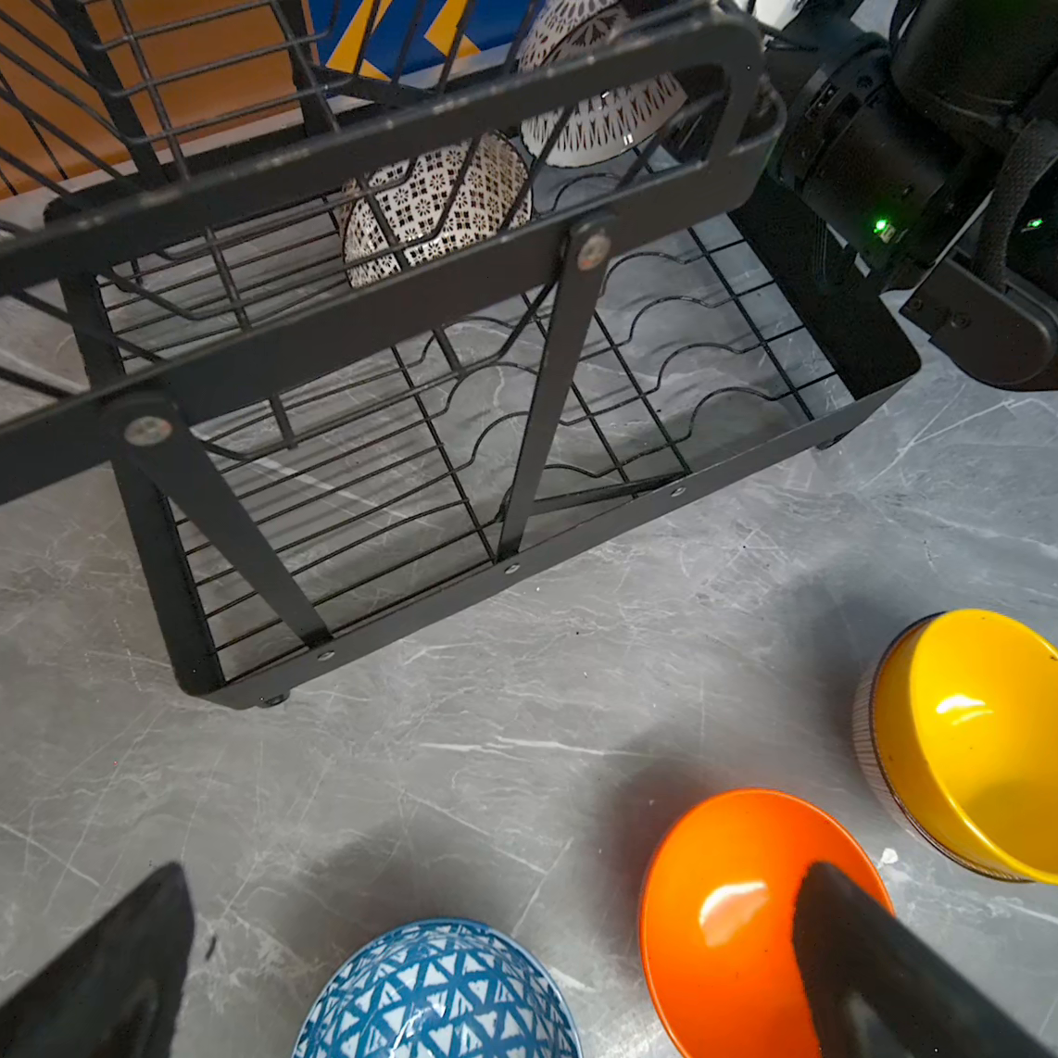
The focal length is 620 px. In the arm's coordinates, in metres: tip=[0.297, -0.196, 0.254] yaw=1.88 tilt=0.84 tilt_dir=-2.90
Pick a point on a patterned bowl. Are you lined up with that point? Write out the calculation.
Patterned bowl: at (442, 1028)
Where the gripper would land if lowered vertically: (465, 832)
Offset right in the picture ≈ -0.009 m
Offset up in the picture ≈ -0.078 m
Picture right, in the arm's axes = (cos(yaw), sin(yaw)) = (cos(1.88), sin(1.88)) = (-0.304, 0.953)
Picture up, in the arm's axes = (-sin(yaw), cos(yaw)) = (-0.953, -0.304)
Move = offset right * picture right + offset up * picture up = -0.009 * (-0.304, 0.953) + (-0.078) * (-0.953, -0.304) = (0.077, 0.015) m
New position = tip + move = (0.297, -0.196) + (0.077, 0.015) = (0.374, -0.181) m
Distance to move = sqrt(0.077^2 + 0.015^2) = 0.078 m
Lined up (within 0.02 m)? 0.078 >= 0.02, so no
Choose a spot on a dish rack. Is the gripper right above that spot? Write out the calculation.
Dish rack: at (386, 446)
Where the gripper would land if lowered vertically: (465, 832)
Offset right in the picture ≈ -0.052 m
Offset up in the picture ≈ 0.202 m
Picture right, in the arm's axes = (cos(yaw), sin(yaw)) = (cos(1.88), sin(1.88)) = (-0.304, 0.953)
Picture up, in the arm's axes = (-sin(yaw), cos(yaw)) = (-0.953, -0.304)
Move = offset right * picture right + offset up * picture up = -0.052 * (-0.304, 0.953) + 0.202 * (-0.953, -0.304) = (-0.177, -0.111) m
New position = tip + move = (0.297, -0.196) + (-0.177, -0.111) = (0.120, -0.307) m
Distance to move = sqrt((-0.177)^2 + (-0.111)^2) = 0.209 m
Lined up (within 0.02 m)? 0.209 >= 0.02, so no
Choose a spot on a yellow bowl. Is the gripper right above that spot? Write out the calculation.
Yellow bowl: at (998, 754)
Where the gripper would land if lowered vertically: (465, 832)
Offset right in the picture ≈ 0.267 m
Offset up in the picture ≈ 0.032 m
Picture right, in the arm's axes = (cos(yaw), sin(yaw)) = (cos(1.88), sin(1.88)) = (-0.304, 0.953)
Picture up, in the arm's axes = (-sin(yaw), cos(yaw)) = (-0.953, -0.304)
Move = offset right * picture right + offset up * picture up = 0.267 * (-0.304, 0.953) + 0.032 * (-0.953, -0.304) = (-0.112, 0.245) m
New position = tip + move = (0.297, -0.196) + (-0.112, 0.245) = (0.185, 0.049) m
Distance to move = sqrt((-0.112)^2 + 0.245^2) = 0.269 m
Lined up (within 0.02 m)? 0.269 >= 0.02, so no
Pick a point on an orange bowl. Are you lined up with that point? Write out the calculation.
Orange bowl: at (733, 862)
Where the gripper would land if lowered vertically: (465, 832)
Offset right in the picture ≈ 0.127 m
Offset up in the picture ≈ -0.013 m
Picture right, in the arm's axes = (cos(yaw), sin(yaw)) = (cos(1.88), sin(1.88)) = (-0.304, 0.953)
Picture up, in the arm's axes = (-sin(yaw), cos(yaw)) = (-0.953, -0.304)
Move = offset right * picture right + offset up * picture up = 0.127 * (-0.304, 0.953) + (-0.013) * (-0.953, -0.304) = (-0.026, 0.125) m
New position = tip + move = (0.297, -0.196) + (-0.026, 0.125) = (0.271, -0.071) m
Distance to move = sqrt((-0.026)^2 + 0.125^2) = 0.128 m
Lined up (within 0.02 m)? 0.128 >= 0.02, so no
